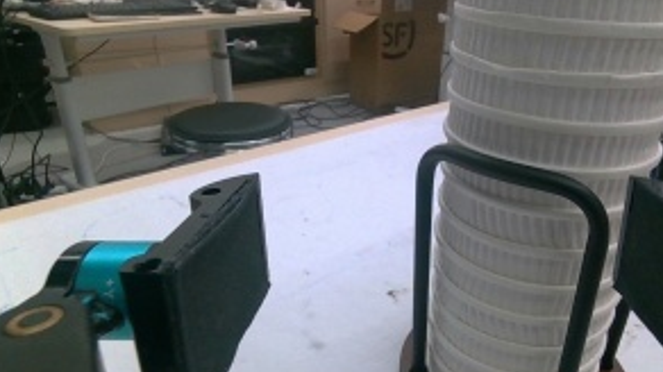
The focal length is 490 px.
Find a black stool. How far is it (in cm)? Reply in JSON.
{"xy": [214, 128], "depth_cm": 118.6}
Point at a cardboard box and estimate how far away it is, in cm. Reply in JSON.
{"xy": [396, 35], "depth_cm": 263.4}
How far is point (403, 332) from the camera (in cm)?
26.7
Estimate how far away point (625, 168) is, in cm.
15.2
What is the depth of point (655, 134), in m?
0.155
